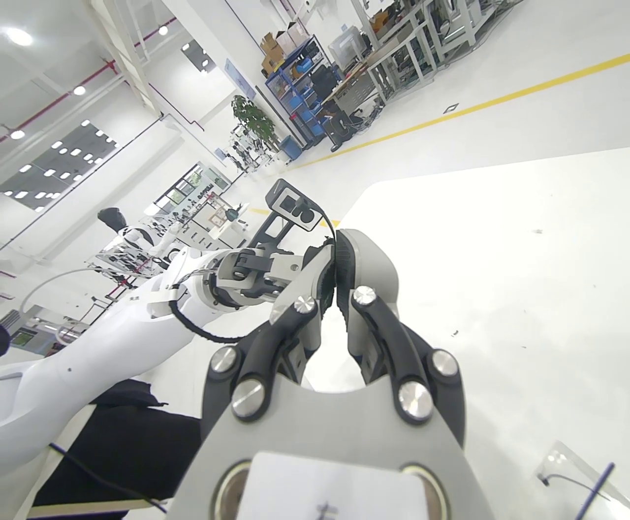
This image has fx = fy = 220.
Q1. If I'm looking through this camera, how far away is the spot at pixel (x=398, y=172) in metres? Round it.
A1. Looks like 2.2 m.

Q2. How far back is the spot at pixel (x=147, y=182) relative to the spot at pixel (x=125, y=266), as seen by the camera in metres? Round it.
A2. About 1.1 m further away.

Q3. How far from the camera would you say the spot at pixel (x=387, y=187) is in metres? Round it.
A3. Roughly 0.7 m from the viewpoint.

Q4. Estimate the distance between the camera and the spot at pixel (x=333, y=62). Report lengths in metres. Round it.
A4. That's 4.1 m.

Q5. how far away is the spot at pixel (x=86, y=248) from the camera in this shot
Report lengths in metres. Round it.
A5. Approximately 4.6 m.

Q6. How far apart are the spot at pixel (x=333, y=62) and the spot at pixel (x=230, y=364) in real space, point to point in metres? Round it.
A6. Just about 5.3 m.

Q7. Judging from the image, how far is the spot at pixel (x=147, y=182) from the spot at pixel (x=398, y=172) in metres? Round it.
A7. Straight line: 5.9 m.

